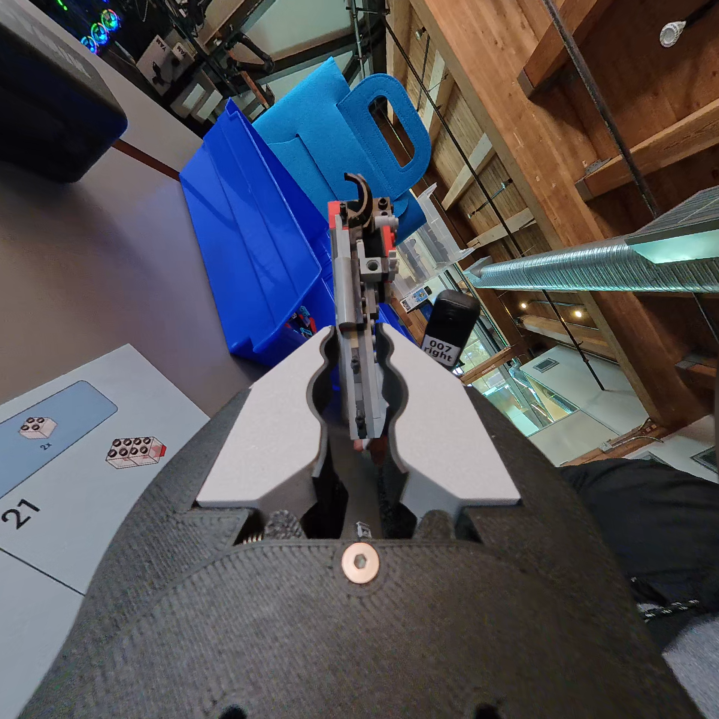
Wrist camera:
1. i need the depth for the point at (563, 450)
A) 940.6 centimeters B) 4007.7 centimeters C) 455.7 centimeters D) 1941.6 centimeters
C) 455.7 centimeters
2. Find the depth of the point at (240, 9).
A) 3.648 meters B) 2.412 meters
A) 3.648 meters
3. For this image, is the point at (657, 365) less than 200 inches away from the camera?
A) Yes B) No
A) Yes
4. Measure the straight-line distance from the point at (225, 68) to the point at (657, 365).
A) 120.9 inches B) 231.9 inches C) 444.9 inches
B) 231.9 inches
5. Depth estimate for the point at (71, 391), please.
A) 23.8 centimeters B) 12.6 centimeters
B) 12.6 centimeters
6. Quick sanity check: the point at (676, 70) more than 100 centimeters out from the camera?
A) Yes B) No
A) Yes
